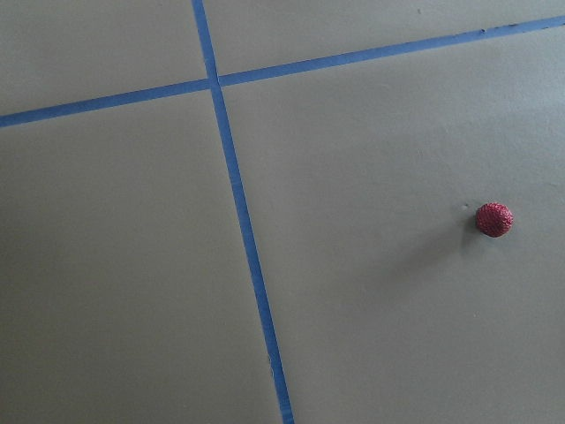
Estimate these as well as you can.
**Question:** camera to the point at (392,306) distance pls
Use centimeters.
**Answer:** 37.3

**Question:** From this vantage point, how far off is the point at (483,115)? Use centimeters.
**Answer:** 39.2

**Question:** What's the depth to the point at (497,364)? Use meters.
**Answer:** 0.379

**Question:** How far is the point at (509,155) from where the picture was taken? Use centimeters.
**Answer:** 39.2

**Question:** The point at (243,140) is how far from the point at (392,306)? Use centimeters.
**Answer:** 20.2

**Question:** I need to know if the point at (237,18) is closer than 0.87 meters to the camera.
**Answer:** Yes

